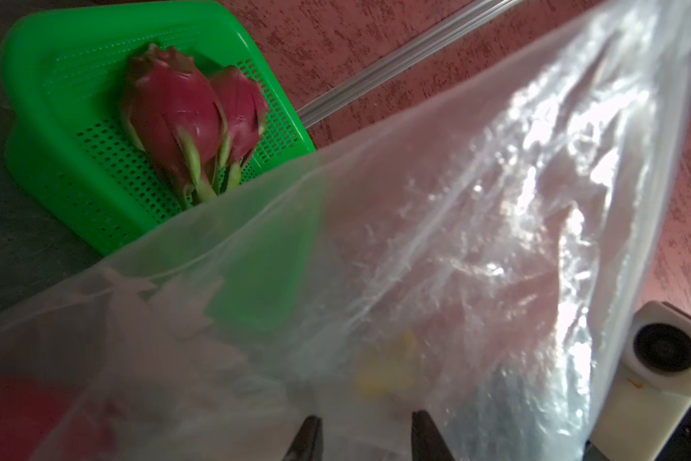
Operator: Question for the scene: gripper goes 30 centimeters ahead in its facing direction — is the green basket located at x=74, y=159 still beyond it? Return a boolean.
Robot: false
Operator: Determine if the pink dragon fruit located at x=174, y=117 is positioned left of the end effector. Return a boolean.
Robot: true
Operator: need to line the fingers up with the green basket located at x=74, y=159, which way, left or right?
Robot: left
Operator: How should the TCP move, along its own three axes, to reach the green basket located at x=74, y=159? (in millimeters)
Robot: left 170 millimeters, up 45 millimeters and forward 126 millimeters
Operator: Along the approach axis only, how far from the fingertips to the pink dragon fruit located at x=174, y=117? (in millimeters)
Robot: 259 millimeters
